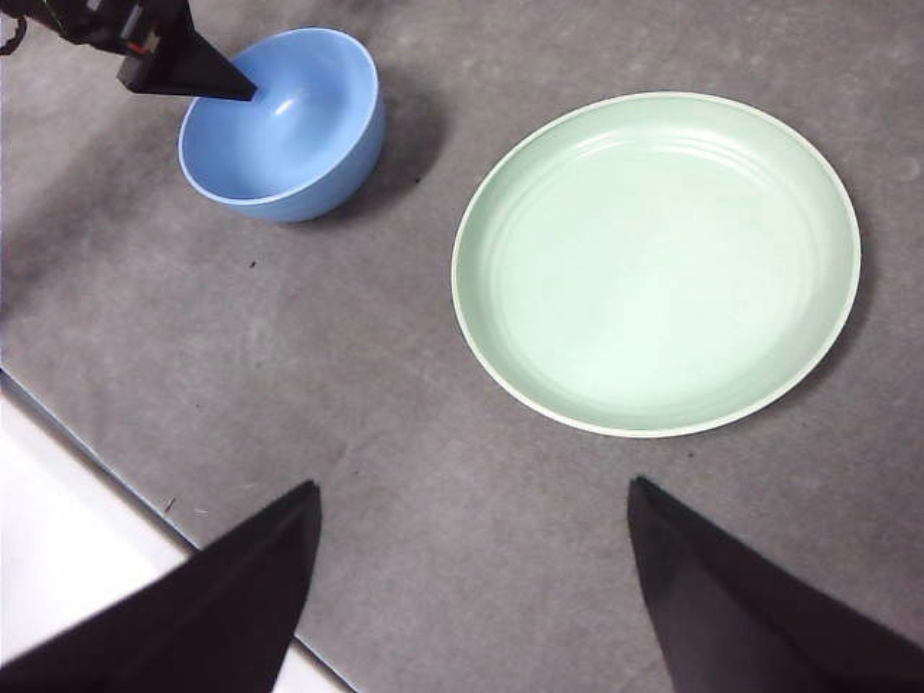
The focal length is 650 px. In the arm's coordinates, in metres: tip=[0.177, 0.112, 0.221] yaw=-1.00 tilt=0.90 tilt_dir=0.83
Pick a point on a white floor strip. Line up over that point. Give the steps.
White floor strip: pixel (72, 534)
Spot straight below the gripper: (609, 610)
Offset right in the picture ≈ -0.305 m
Offset up in the picture ≈ 0.045 m
Picture right, in the arm's axes = (cos(yaw), sin(yaw)) = (cos(-1.00), sin(-1.00)) = (0.540, -0.841)
Picture up, in the arm's axes = (-sin(yaw), cos(yaw)) = (0.841, 0.540)
Move = offset right × picture right + offset up × picture up = -0.305 × (0.540, -0.841) + 0.045 × (0.841, 0.540) = (-0.127, 0.281) m
New position = tip + move = (0.177, 0.112) + (-0.127, 0.281) = (0.050, 0.393) m
Length of the move = √((-0.127)² + 0.281²) = 0.308 m
Lined up already (within 0.02 m)? 0.308 ≥ 0.02, so no
